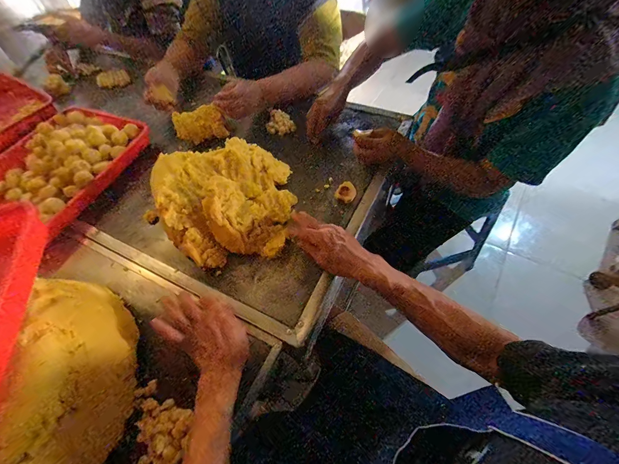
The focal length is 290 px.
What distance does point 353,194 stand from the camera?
1.931 feet

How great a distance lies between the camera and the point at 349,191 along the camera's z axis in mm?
588

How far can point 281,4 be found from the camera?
777 mm

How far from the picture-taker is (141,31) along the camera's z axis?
941mm

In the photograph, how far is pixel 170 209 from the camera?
50.1 centimetres

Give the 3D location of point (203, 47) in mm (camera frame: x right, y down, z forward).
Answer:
(-341, -593, 932)

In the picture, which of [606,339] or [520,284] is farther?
[520,284]

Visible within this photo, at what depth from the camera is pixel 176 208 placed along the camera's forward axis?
0.504 m

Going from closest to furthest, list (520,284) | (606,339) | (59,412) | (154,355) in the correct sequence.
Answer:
(59,412) < (154,355) < (606,339) < (520,284)

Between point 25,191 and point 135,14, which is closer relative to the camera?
point 25,191

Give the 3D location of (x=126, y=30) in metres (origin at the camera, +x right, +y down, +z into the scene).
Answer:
(-0.597, -0.661, 0.948)

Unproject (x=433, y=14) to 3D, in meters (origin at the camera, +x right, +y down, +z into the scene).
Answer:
(0.282, -0.494, 0.658)

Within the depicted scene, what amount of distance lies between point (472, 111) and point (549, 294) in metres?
1.146

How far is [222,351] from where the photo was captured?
423 mm

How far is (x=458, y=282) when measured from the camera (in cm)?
150.6

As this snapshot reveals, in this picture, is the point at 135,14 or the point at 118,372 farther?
the point at 135,14

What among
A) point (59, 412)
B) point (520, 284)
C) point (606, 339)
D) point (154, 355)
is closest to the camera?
point (59, 412)

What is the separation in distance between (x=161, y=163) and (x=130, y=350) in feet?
1.030

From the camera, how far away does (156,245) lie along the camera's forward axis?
0.574 meters

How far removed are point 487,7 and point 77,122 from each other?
0.935m

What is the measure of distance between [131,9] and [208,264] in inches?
36.99

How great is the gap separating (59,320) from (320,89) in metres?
0.681

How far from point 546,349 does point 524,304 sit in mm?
1314
